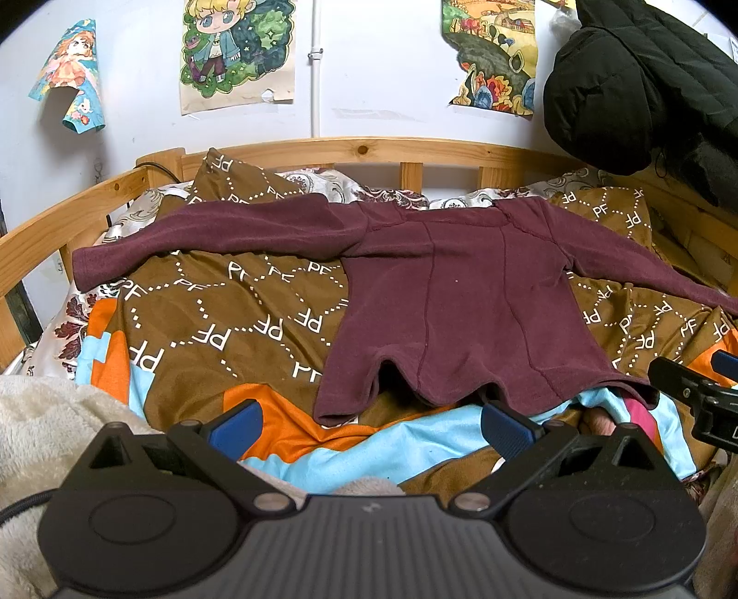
1. Distance of the spot at pixel (x=394, y=39) from the lens? A rough figure will do. Don't use digits.
twenty-two inches
2. Distance of the spot at pixel (x=486, y=90) from the lens? A rough figure will do. Don't use digits.
twenty-six inches
3. Distance of the spot at pixel (x=502, y=117) from the lens? A rough figure will do. Don't use digits.
twenty-seven inches
4. Distance of the spot at pixel (x=486, y=349) from the lens? A rough figure will do. Don't use digits.
fourteen inches
5. Distance of the spot at pixel (x=463, y=197) from the lens? A rough figure will do. Don't use digits.
twenty-eight inches
6. checking depth order, the spot at pixel (x=233, y=487) or the spot at pixel (x=627, y=540) nearer the camera?
the spot at pixel (x=627, y=540)
